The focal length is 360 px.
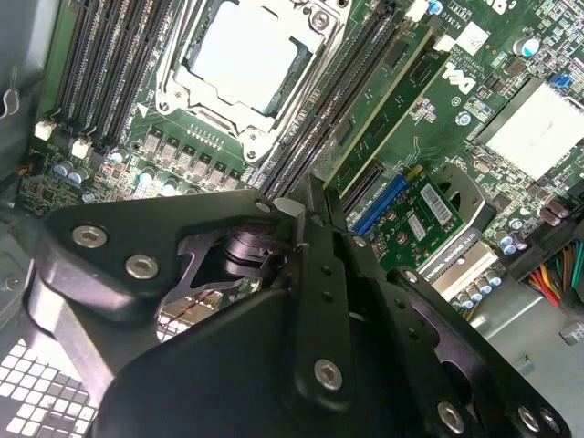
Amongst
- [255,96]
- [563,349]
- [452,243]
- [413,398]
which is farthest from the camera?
[563,349]

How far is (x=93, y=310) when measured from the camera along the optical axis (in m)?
0.069

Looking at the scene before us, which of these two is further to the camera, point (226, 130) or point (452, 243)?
point (226, 130)

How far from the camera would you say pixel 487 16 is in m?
0.179

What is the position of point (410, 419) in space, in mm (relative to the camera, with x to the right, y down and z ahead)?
(22, 38, 66)

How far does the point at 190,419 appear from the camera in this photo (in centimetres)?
5.4

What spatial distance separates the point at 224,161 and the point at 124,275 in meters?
0.158

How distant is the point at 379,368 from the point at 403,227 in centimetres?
12.9

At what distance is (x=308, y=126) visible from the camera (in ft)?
0.682

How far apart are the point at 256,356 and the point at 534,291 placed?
0.814 feet

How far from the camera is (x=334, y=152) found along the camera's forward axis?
0.580 ft

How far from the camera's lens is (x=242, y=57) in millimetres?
183

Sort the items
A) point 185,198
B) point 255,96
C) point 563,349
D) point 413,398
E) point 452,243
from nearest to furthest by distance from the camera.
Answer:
1. point 413,398
2. point 185,198
3. point 452,243
4. point 255,96
5. point 563,349

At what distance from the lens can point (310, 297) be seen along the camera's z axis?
0.083 metres

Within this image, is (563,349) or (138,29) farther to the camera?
(563,349)

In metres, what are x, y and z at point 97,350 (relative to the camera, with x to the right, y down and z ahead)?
(-0.035, 0.024, 0.064)

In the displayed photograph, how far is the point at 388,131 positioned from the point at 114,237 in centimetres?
14.4

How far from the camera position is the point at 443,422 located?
64 mm

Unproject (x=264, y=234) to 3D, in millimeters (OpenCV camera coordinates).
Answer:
(-8, 6, 116)

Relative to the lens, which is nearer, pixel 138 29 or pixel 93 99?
pixel 138 29

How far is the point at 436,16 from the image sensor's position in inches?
6.38

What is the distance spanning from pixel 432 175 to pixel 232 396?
0.579ft

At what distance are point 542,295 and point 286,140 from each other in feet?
0.630
